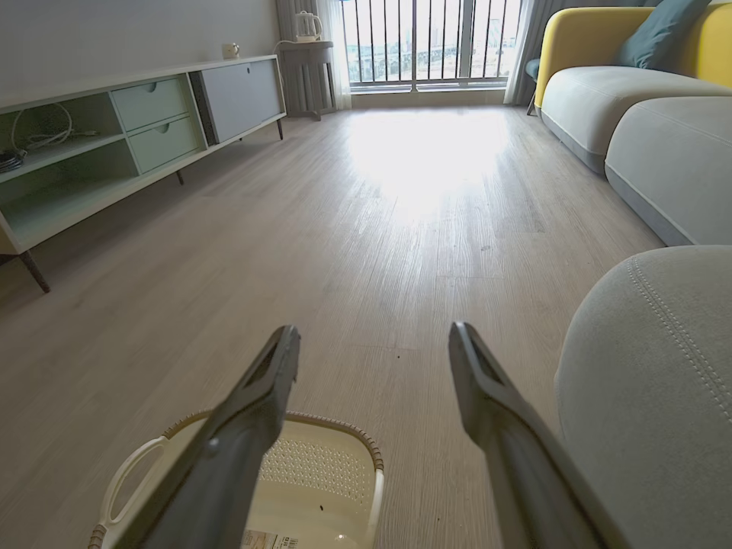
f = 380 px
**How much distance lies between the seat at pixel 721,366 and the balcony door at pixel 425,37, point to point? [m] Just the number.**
3.604

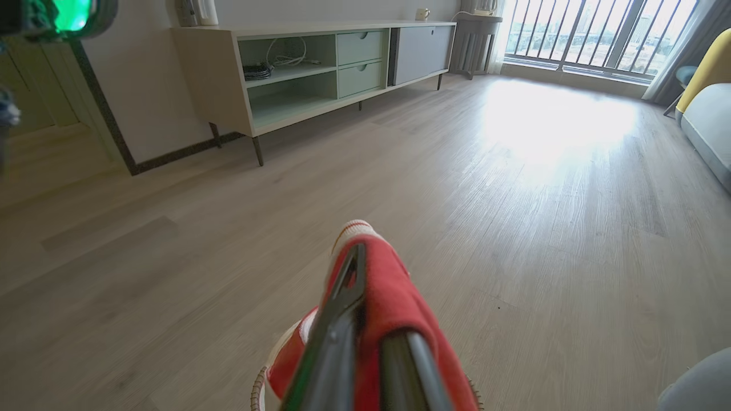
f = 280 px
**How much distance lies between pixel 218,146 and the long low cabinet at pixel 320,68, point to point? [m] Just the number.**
0.643

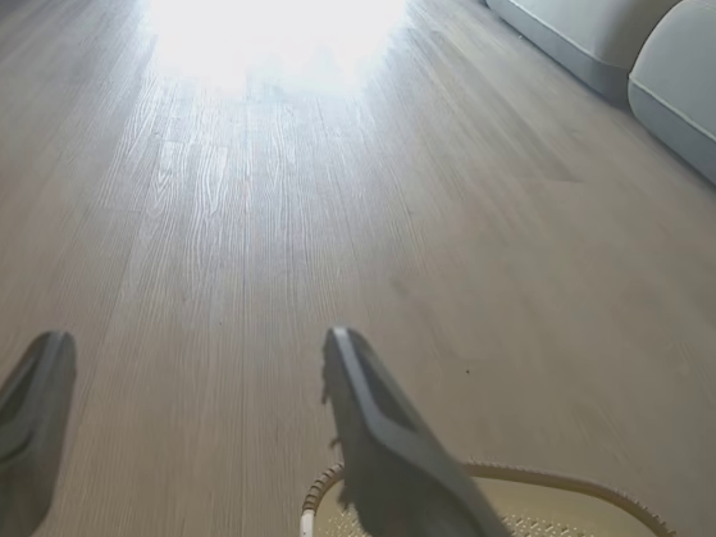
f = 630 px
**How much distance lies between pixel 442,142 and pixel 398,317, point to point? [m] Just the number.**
0.670

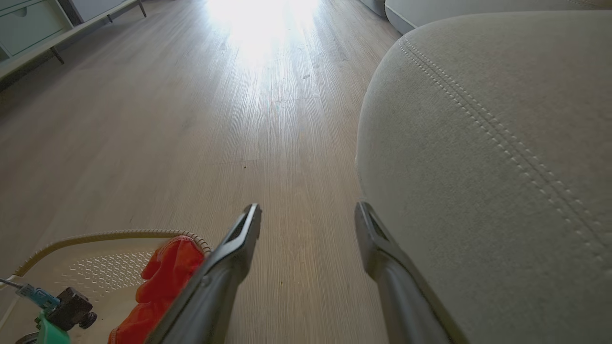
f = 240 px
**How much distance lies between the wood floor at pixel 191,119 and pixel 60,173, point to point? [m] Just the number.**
0.400

